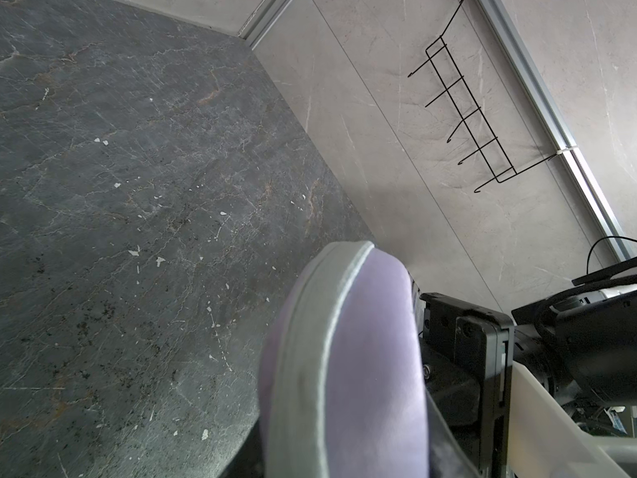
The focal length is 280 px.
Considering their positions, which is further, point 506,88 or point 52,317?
point 506,88

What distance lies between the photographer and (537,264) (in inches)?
26.02

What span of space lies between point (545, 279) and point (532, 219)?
159 mm

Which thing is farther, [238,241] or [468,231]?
[468,231]

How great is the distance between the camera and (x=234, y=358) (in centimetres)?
34.0

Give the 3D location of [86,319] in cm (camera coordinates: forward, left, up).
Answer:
(26.4, 19.4, -6.3)

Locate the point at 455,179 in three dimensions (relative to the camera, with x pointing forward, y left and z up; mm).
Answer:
(671, -351, 142)

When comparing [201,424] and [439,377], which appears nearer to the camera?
[439,377]

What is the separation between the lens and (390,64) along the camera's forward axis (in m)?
0.639

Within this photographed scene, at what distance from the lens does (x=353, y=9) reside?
2.066ft

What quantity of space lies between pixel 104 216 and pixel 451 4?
28.00 inches

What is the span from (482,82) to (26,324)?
2.549 ft

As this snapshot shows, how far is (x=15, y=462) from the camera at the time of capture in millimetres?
210

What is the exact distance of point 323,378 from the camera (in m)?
0.066

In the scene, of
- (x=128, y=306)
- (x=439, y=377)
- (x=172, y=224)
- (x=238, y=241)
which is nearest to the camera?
(x=439, y=377)

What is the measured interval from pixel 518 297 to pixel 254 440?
2.805 feet

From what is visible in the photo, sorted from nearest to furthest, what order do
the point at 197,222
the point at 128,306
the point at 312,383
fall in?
the point at 312,383 → the point at 128,306 → the point at 197,222

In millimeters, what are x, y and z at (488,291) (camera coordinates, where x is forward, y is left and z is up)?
(739, -476, -135)

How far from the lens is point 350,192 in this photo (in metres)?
0.801

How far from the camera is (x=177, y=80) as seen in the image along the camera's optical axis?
18.39 inches

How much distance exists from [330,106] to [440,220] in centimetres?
41.1

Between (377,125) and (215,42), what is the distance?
0.401 meters

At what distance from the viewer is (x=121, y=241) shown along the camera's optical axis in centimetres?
30.9
